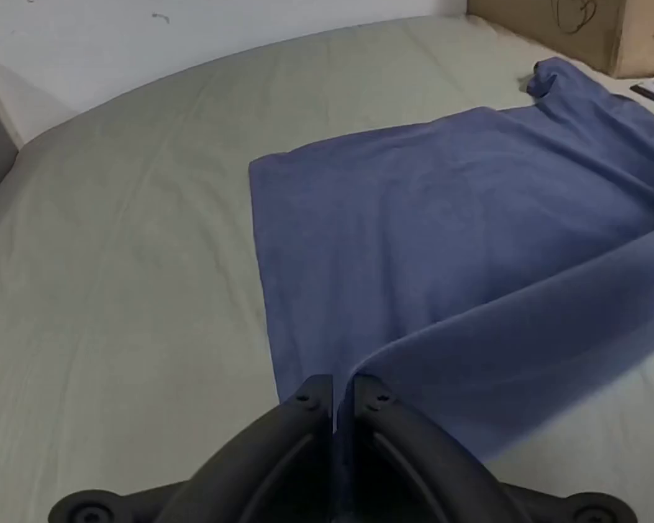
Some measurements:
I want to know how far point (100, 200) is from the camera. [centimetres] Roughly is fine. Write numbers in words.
forty-five centimetres

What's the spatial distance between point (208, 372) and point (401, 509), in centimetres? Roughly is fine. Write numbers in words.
twenty-two centimetres

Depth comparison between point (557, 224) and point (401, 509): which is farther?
point (557, 224)

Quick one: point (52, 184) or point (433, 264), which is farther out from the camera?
point (52, 184)

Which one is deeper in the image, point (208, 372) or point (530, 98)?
point (530, 98)

